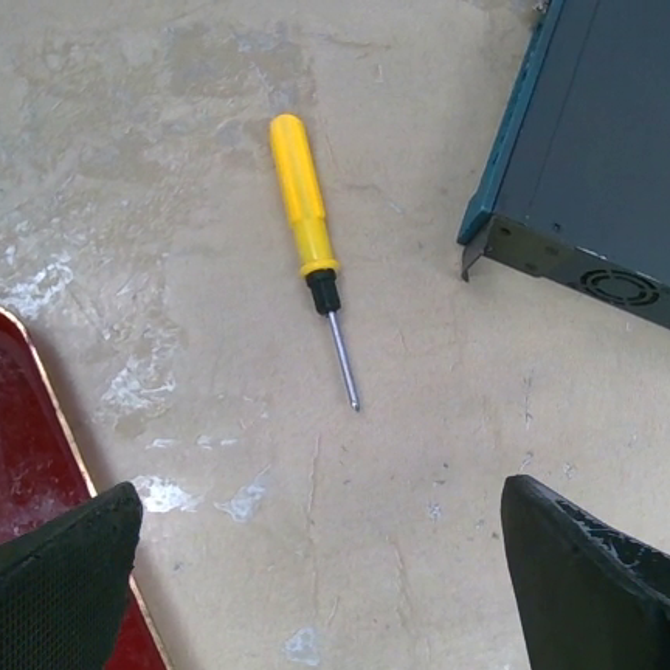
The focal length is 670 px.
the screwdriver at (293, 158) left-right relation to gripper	left
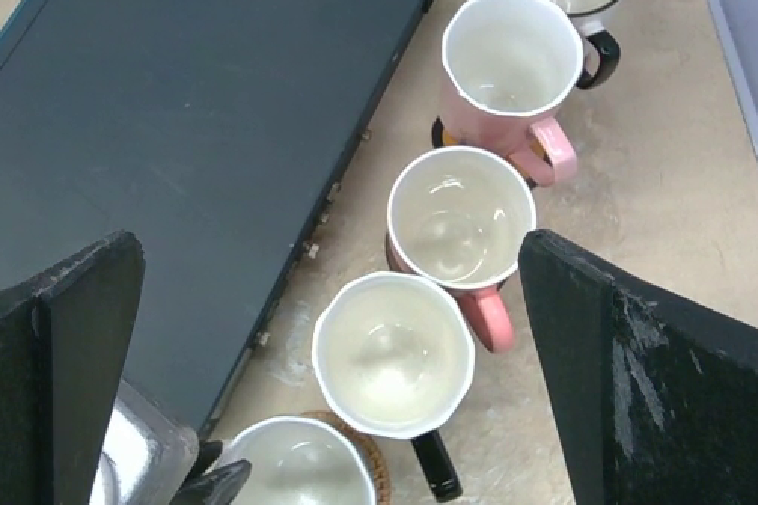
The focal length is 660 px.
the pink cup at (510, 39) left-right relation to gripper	right
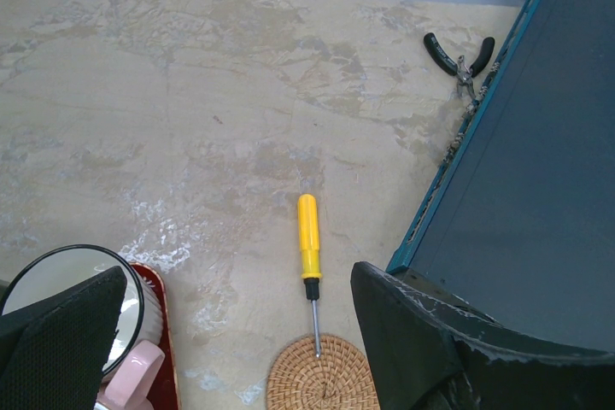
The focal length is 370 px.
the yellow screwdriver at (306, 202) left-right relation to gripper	right
